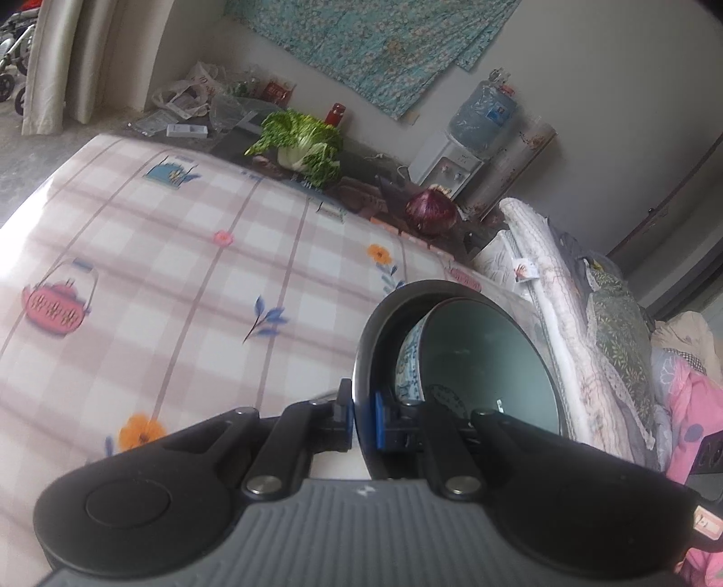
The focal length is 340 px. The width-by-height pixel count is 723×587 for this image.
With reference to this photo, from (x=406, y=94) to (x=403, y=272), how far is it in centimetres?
165.6

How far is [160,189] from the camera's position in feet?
1.03

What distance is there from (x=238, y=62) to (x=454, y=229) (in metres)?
1.67

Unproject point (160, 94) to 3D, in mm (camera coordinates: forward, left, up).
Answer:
(1124, 951, 999)

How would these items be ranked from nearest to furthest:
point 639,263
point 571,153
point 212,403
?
1. point 212,403
2. point 571,153
3. point 639,263

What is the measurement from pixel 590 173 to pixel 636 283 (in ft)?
4.61

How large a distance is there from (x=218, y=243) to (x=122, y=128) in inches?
50.87

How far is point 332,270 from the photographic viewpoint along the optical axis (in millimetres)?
373

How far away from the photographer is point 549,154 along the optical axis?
5.722 feet

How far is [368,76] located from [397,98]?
21.0 cm

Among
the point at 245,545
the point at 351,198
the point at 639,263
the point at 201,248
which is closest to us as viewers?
the point at 245,545

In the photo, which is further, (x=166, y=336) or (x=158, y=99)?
(x=158, y=99)

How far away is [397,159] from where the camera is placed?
194.9 centimetres

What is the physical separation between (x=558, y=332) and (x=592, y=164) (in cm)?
194.5

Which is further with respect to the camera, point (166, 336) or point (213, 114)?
point (213, 114)

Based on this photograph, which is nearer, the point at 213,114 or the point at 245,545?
the point at 245,545

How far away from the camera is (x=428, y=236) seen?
624 millimetres

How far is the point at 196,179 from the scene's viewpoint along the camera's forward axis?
351 millimetres

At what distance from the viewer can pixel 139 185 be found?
300 millimetres

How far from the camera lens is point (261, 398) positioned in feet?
0.81

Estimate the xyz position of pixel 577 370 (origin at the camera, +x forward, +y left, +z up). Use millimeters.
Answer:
(482, -362, -106)

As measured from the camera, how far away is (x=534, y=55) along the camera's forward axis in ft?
4.27

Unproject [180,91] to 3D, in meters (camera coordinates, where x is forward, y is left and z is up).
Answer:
(1.195, 0.880, 1.041)
